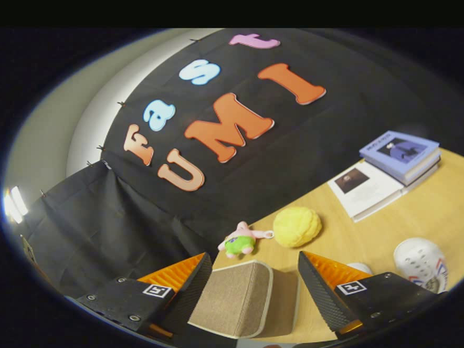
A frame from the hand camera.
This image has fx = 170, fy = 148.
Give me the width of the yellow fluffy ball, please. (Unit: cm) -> 13.7 cm.
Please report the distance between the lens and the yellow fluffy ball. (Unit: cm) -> 44.5 cm.
